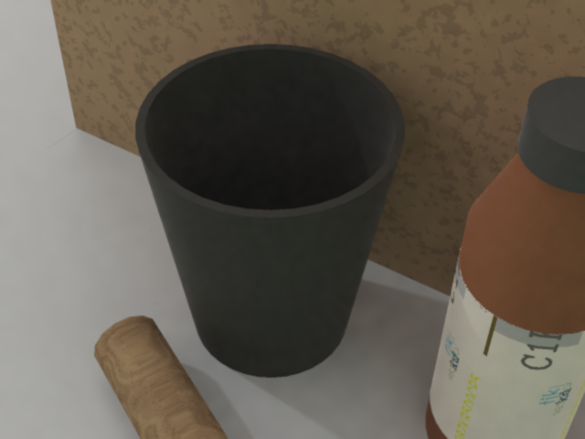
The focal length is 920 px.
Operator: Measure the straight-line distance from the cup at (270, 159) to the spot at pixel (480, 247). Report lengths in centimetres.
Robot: 11.9
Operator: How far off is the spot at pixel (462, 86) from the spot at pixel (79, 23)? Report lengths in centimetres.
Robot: 17.4
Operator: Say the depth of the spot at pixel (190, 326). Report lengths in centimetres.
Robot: 35.6
